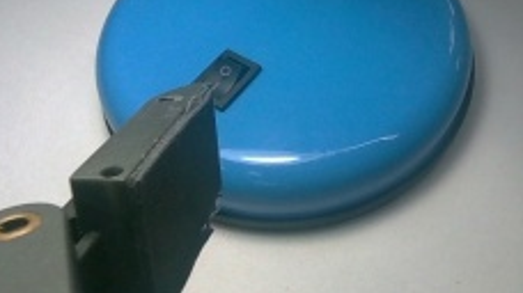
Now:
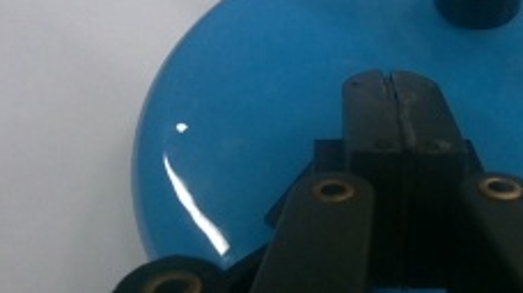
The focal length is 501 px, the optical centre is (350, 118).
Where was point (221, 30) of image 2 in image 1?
out of view
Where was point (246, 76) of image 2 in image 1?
[173, 5]
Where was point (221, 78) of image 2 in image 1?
[155, 7]
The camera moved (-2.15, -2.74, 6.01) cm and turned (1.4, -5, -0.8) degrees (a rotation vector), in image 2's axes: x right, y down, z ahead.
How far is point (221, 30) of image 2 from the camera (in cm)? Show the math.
Match in image 1: out of view, so can't triangulate
Estimated depth: about 14.3 cm
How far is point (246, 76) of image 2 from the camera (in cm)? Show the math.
Match in image 1: (173, 5)
Lens distortion: small
With the camera's turn undone = (173, 5) rotated by (-1.4, 5, 0.8) degrees = (223, 18)
Disparity in y = 18 - 76 = -58 px
Pixels from centre = 18 - 118 = -100 px
Depth = (focal length * move down - pixels from centre * move ahead) / disparity = (501 * (-2.74) - (-100) * 6.01) / (-58) = (-1372.74 - (-601)) / (-58) = -771.74 / (-58) = 13.3 cm
